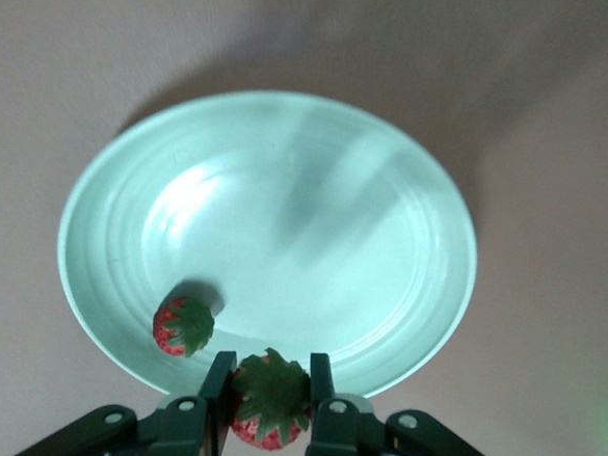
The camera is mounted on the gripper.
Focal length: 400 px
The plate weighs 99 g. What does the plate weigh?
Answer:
The plate weighs 99 g.
Tell me the distance from the viewpoint to the strawberry near <267, 400>. Give it in cm. Number only.
Answer:
13.0
Distance of the berry near <182, 326> from camera < 30 cm? (Y/N)
Answer:
Y
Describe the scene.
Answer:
A pale turquoise plate sits on a plain greyish surface, with a red strawberry with green leaves resting on it. A black gripper at the bottom of the view has another strawberry between its jaws. Soft shadows fall across the plate and the surface.
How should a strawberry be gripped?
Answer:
Gently, without squeezing hard.
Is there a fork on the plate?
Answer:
No, there is no fork on the plate.
